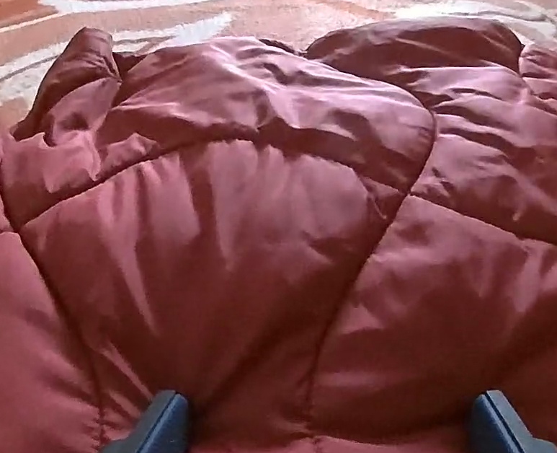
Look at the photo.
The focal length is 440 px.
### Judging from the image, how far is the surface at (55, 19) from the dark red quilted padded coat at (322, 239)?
The direct distance between the surface at (55, 19) and the dark red quilted padded coat at (322, 239) works out to 63.9 centimetres.

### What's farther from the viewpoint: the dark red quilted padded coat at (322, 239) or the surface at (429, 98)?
Between the dark red quilted padded coat at (322, 239) and the surface at (429, 98), the greater distance from the camera belongs to the surface at (429, 98).

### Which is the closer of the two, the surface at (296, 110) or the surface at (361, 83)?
When the surface at (296, 110) and the surface at (361, 83) are compared by distance to the camera, the closer is the surface at (296, 110).

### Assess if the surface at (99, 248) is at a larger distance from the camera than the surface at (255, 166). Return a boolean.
False

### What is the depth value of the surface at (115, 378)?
The distance from the camera to the surface at (115, 378) is 11.3 centimetres.

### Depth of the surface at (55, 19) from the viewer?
The depth at the surface at (55, 19) is 55.4 centimetres.

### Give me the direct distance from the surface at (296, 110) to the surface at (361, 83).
Between the surface at (296, 110) and the surface at (361, 83), the distance is 4.8 centimetres.

